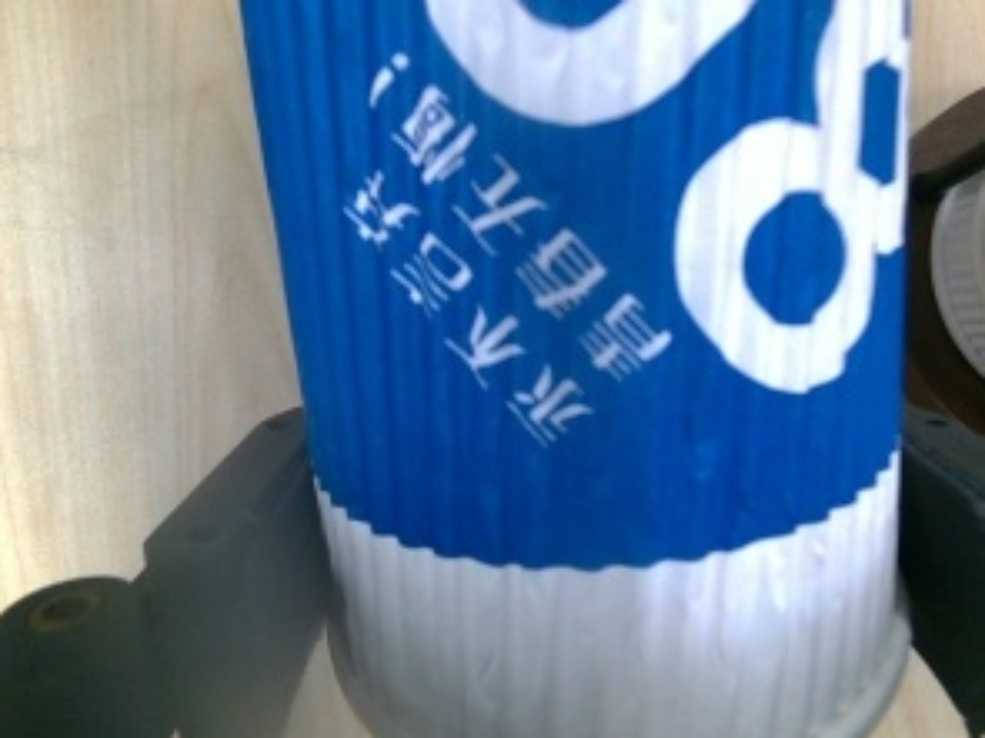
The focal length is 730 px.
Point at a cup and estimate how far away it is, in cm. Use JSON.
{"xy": [575, 335], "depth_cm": 4.5}
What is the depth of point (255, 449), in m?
0.07
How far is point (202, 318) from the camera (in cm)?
17.9
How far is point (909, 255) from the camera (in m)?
0.18
